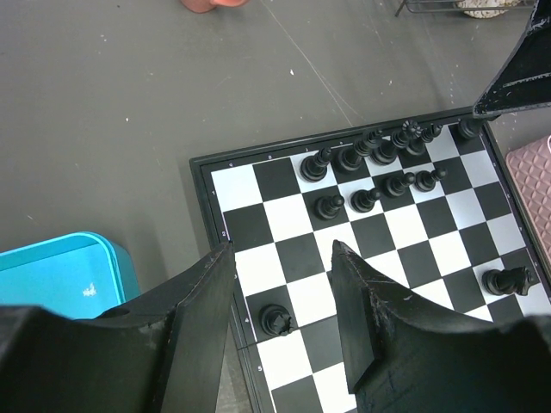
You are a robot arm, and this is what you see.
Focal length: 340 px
what's the x/y/z offset of the small black pawn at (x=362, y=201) from the fingertips in cm? camera axes: x right, y up, z backward
Answer: (7.2, 2.4, -14.6)
